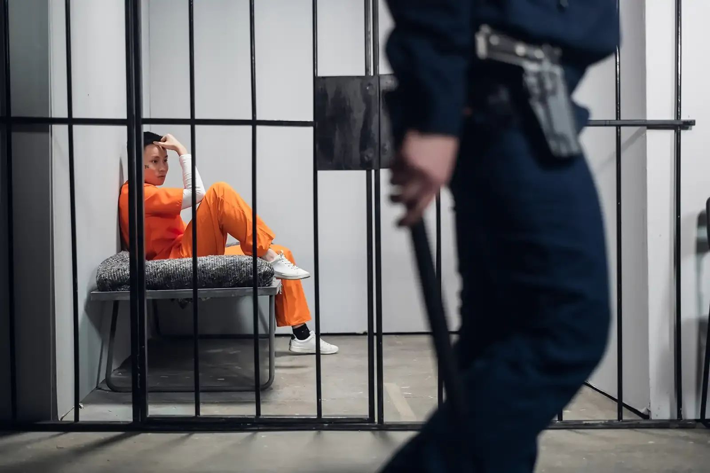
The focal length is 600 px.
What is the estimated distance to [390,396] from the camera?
7.95 feet

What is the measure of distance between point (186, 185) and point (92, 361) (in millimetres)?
902

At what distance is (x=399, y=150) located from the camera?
75 cm

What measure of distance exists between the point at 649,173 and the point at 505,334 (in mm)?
1571

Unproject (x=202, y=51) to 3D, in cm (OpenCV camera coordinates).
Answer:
(-92, -112, 366)

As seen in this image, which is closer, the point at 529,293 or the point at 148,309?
the point at 529,293

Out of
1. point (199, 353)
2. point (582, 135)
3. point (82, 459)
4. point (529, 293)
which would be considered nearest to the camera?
point (529, 293)

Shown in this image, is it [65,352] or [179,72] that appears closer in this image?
[65,352]

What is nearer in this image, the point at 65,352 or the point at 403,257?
the point at 65,352

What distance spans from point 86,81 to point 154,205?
616 mm

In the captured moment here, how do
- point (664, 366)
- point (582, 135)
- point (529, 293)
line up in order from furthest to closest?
point (582, 135), point (664, 366), point (529, 293)

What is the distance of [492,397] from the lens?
69 cm

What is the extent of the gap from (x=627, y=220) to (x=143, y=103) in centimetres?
278

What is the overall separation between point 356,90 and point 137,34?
736mm

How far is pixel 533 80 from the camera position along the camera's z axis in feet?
2.40

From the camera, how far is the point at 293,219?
147 inches

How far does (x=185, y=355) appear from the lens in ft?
10.5

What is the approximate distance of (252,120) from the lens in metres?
1.95

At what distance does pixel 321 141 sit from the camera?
1.92 meters

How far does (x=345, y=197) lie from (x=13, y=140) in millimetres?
2059

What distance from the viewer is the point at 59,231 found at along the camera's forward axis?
6.91ft

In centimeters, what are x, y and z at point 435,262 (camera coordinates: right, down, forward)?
(30, 10, 226)

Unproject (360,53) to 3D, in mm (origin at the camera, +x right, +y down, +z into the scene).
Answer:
(37, -1126, 3715)
